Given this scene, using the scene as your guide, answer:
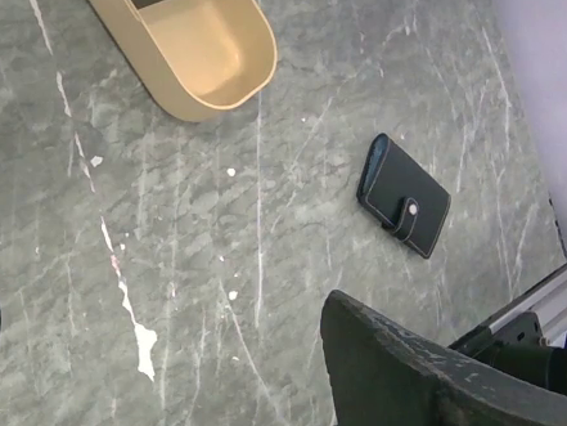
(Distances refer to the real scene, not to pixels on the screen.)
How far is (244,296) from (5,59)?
23.7cm

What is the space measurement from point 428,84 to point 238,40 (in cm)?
26.7

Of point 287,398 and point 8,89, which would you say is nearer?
point 8,89

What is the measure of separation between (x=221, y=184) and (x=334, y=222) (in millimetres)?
123

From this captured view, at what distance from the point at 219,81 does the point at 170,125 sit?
59 mm

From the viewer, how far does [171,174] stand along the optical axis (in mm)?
397

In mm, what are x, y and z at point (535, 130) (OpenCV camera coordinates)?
(316, -105, 781)

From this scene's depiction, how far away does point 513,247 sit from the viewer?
0.697 metres

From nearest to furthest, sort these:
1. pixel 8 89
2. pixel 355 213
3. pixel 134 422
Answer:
pixel 8 89 < pixel 134 422 < pixel 355 213

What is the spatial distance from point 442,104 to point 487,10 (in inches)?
7.17

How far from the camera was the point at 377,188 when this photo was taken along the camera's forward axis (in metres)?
0.526

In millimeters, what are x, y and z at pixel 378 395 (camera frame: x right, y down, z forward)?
(17, 34, 108)

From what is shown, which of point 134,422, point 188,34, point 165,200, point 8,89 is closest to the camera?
point 8,89

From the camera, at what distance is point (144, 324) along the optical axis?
0.364m

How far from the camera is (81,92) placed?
1.179 ft

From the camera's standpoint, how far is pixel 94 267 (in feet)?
1.135

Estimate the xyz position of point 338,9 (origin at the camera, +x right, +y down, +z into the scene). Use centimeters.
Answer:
(5.0, -19.5, 55.5)

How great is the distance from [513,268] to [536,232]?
7.7 centimetres

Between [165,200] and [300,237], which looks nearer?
[165,200]

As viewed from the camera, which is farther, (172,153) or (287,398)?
(287,398)

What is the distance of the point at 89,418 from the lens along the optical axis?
329 millimetres

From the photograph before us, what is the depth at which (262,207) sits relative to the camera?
451mm

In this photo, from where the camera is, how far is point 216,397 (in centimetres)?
39.4
